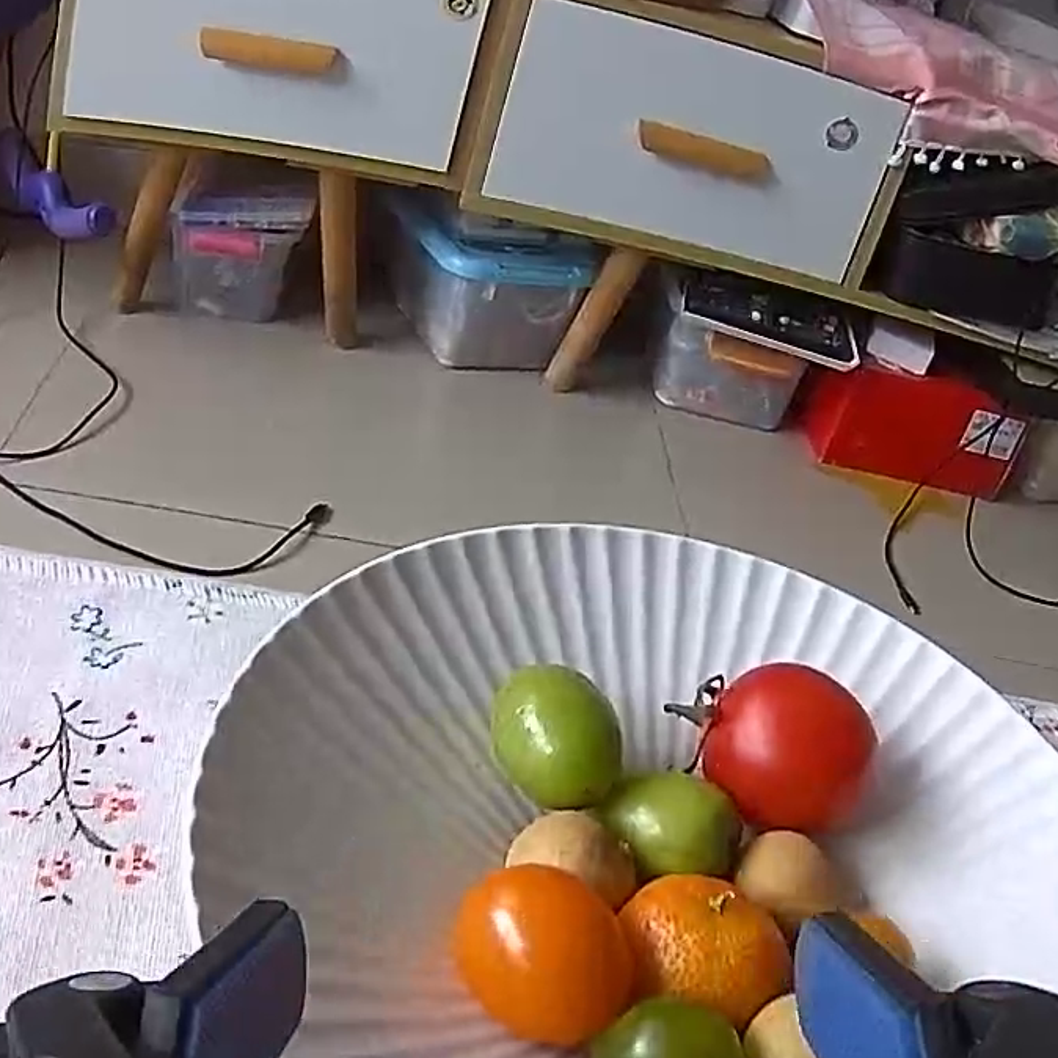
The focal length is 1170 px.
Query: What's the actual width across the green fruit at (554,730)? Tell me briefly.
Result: Something like 2.7 cm.
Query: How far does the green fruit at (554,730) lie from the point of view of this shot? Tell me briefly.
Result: Approximately 24.2 cm.
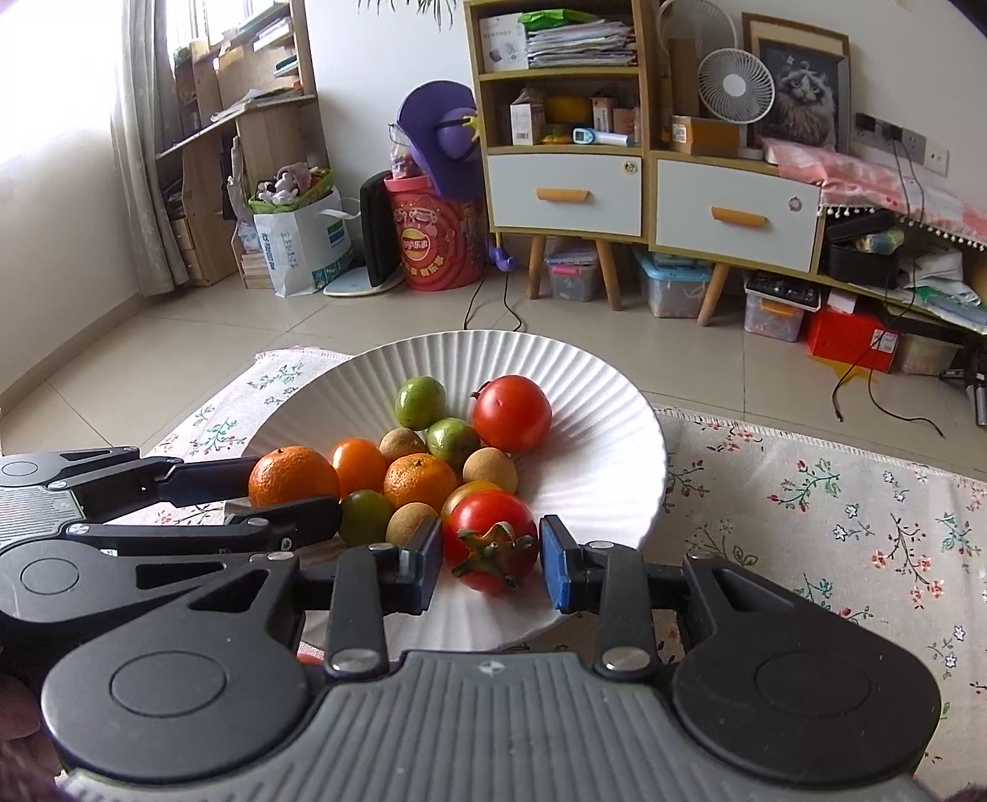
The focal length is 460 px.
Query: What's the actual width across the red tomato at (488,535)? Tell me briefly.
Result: Something like 3.3 cm.
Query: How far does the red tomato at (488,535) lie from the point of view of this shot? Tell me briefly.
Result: Approximately 14.5 cm.
